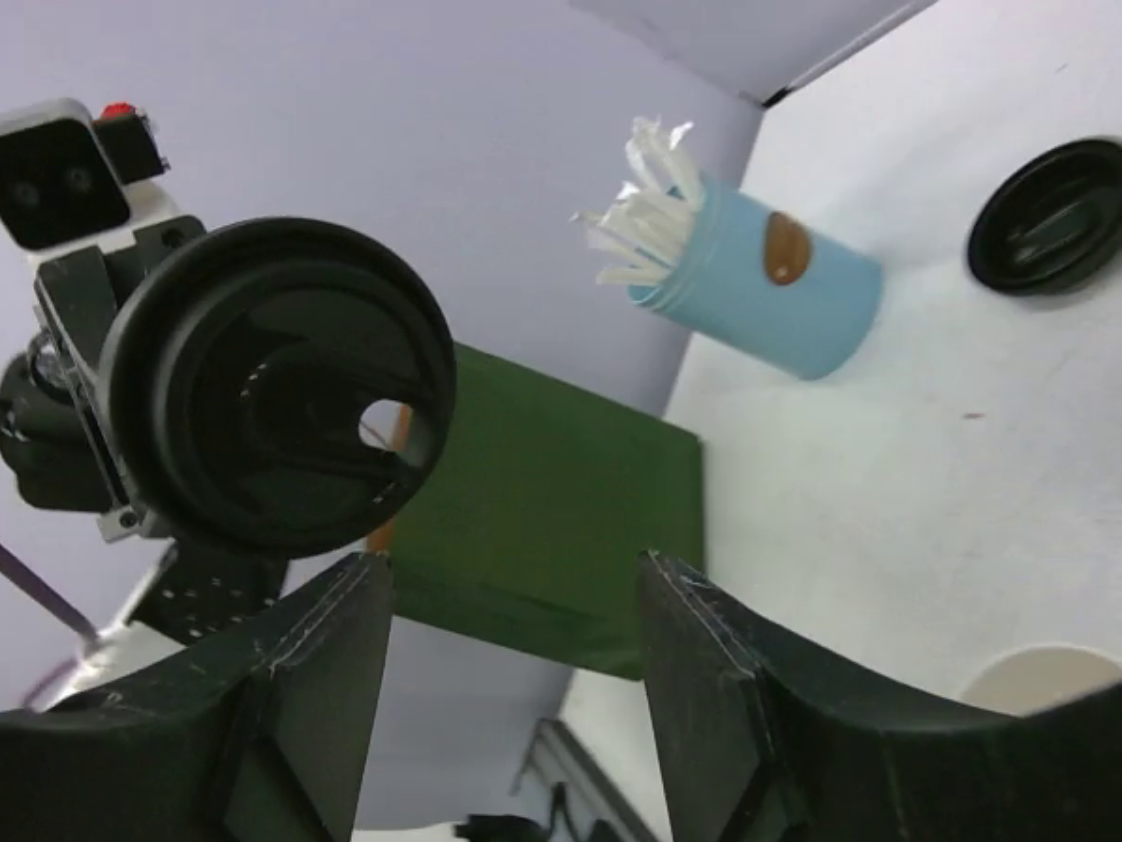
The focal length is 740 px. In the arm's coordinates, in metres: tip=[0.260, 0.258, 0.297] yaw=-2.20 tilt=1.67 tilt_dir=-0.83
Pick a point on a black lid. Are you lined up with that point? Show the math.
Black lid: at (1049, 230)
Going straight down, the gripper lands: right of the image
Offset right in the image ≈ 0.092 m (as if seen from straight overhead; perspective puts the point's pixel left of the landing spot)
Offset up in the image ≈ 0.291 m
Image right, in the arm's axes = (cos(yaw), sin(yaw)) = (cos(-2.20), sin(-2.20)) = (-0.589, -0.808)
Image up, in the arm's axes = (-sin(yaw), cos(yaw)) = (0.808, -0.589)
Move = offset right × image right + offset up × image up = 0.092 × (-0.589, -0.808) + 0.291 × (0.808, -0.589) = (0.181, -0.246) m
Target = tip + move = (0.260, 0.258) + (0.181, -0.246) = (0.441, 0.012) m
Length of the move = √(0.181² + (-0.246)²) = 0.305 m
Lined up (within 0.02 m)? 0.305 ≥ 0.02, so no
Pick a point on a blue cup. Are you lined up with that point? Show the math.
Blue cup: at (760, 282)
Going straight down, the gripper lands: right of the image
Offset right in the image ≈ -0.026 m
Offset up in the image ≈ 0.370 m
Image right, in the arm's axes = (cos(yaw), sin(yaw)) = (cos(-2.20), sin(-2.20)) = (-0.589, -0.808)
Image up, in the arm's axes = (-sin(yaw), cos(yaw)) = (0.808, -0.589)
Move = offset right × image right + offset up × image up = -0.026 × (-0.589, -0.808) + 0.370 × (0.808, -0.589) = (0.314, -0.197) m
Target = tip + move = (0.260, 0.258) + (0.314, -0.197) = (0.574, 0.061) m
Length of the move = √(0.314² + (-0.197)²) = 0.371 m
Lined up (within 0.02 m)? 0.371 ≥ 0.02, so no
